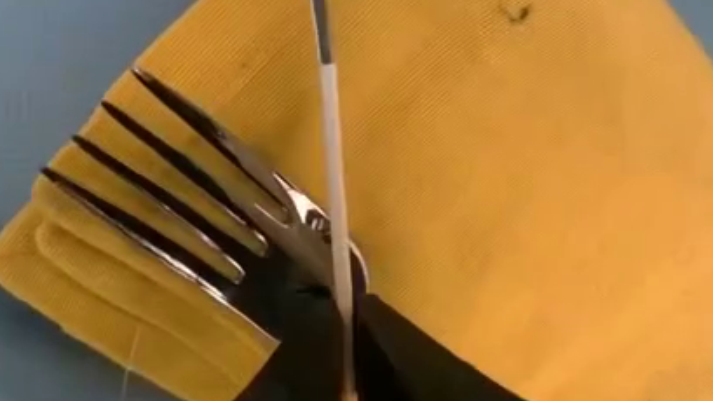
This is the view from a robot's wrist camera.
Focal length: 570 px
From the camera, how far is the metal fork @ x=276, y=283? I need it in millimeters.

The camera is 105mm from the metal fork @ x=276, y=283.

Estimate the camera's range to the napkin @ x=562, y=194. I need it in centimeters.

It's roughly 12.4cm from the lens.

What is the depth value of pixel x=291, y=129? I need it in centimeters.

10.5cm.

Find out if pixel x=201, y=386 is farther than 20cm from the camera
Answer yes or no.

no

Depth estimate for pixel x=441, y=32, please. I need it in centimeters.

I'd say 10.9cm.

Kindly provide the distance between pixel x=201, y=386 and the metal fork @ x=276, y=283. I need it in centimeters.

Roughly 2.8cm in a straight line.

